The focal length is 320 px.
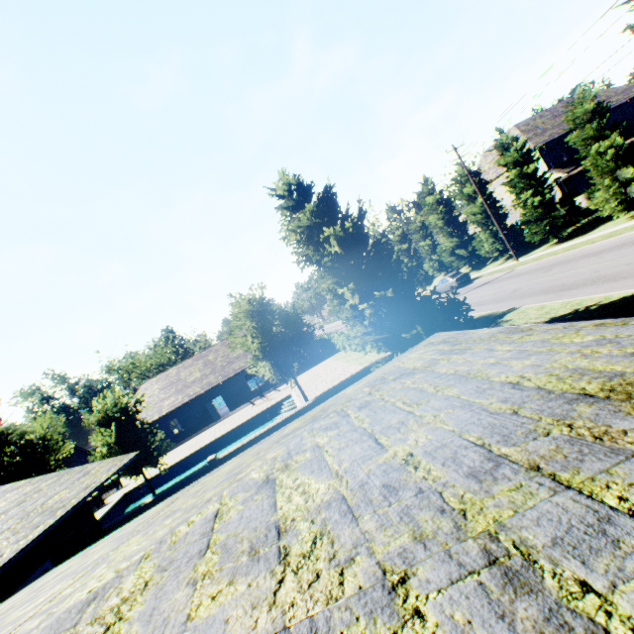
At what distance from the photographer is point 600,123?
20.3m

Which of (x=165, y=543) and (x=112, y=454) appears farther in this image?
(x=112, y=454)

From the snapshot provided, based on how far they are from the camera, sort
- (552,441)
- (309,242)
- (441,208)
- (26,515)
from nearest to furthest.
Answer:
(552,441)
(26,515)
(309,242)
(441,208)

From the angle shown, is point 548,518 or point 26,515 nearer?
point 548,518

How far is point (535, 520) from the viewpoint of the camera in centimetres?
108

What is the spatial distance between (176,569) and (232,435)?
26162mm

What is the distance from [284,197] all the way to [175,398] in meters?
29.6

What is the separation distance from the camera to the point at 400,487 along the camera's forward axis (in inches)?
60.2

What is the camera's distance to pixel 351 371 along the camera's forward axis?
22.1 m

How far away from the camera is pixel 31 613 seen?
1936 mm

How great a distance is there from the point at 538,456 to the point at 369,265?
10548mm

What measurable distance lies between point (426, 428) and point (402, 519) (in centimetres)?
89

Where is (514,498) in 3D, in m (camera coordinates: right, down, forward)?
(0.76, 0.70, 1.21)

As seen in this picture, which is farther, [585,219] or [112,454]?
[585,219]

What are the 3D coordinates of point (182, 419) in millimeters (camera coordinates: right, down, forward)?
(-14476, 11058, 34188)

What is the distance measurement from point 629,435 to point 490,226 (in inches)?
1393

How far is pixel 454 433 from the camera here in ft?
6.26

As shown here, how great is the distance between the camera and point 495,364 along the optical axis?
3045 millimetres

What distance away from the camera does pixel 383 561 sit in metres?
1.12

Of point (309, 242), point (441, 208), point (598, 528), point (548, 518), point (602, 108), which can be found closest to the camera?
point (598, 528)

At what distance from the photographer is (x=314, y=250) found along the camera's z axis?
12844mm

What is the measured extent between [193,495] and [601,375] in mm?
3599

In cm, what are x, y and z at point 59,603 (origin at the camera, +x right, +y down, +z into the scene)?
(-139, 155, 171)
